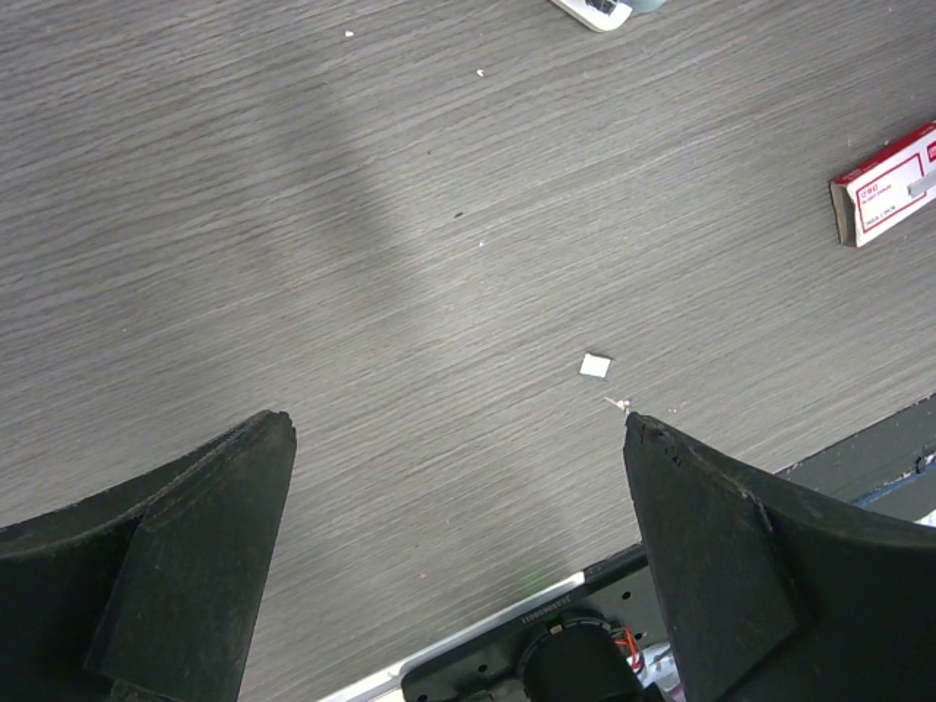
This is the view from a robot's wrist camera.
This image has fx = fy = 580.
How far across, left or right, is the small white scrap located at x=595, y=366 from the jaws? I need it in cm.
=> right by 7.2 cm
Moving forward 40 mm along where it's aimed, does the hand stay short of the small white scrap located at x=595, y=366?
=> yes
